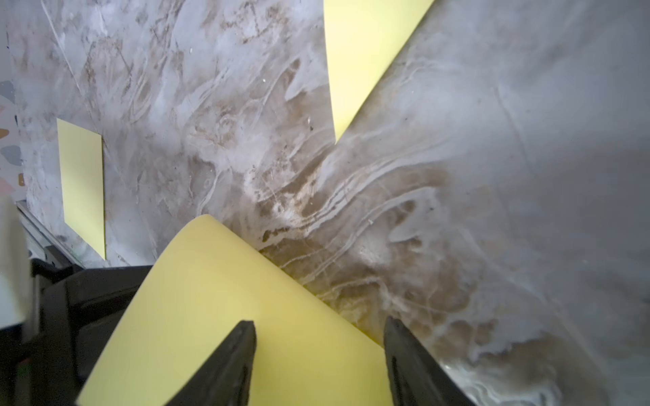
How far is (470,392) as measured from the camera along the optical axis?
0.338ft

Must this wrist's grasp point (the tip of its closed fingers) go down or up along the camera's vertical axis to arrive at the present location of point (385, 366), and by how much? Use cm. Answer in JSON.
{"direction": "down", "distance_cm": 1.9}

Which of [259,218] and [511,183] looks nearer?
[511,183]

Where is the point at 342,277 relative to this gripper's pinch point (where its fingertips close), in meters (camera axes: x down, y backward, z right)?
(-0.011, -0.033, 0.012)

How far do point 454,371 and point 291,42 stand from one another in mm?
176

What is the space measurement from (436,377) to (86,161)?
40.0cm

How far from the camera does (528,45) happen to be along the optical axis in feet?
0.268

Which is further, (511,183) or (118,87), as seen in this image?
(118,87)

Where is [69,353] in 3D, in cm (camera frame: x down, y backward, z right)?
(6.7, -10.8, -11.9)

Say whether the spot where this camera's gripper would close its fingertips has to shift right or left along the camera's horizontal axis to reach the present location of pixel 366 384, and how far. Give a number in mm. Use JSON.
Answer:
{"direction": "right", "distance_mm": 18}

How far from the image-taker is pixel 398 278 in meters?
0.113

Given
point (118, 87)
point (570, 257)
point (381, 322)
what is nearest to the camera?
point (570, 257)

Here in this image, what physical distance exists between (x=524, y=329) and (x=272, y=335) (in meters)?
0.101

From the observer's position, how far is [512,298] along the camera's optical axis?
9.2 cm

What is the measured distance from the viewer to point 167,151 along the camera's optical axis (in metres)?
0.197

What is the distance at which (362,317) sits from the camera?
125 mm

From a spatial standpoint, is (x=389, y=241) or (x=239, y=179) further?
(x=239, y=179)

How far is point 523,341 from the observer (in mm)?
92

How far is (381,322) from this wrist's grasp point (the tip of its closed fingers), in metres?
0.041

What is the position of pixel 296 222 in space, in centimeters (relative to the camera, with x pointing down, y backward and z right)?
(1.2, -14.0, -1.5)

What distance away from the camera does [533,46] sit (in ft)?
0.266

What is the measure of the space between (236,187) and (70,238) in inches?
14.63

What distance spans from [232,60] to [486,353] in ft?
0.667

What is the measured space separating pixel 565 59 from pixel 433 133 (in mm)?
44

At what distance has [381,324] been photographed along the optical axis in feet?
0.393

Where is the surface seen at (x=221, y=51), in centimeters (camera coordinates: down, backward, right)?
(-9.5, -15.4, -6.7)

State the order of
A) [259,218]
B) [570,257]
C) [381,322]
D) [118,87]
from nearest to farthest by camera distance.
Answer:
[570,257]
[381,322]
[259,218]
[118,87]
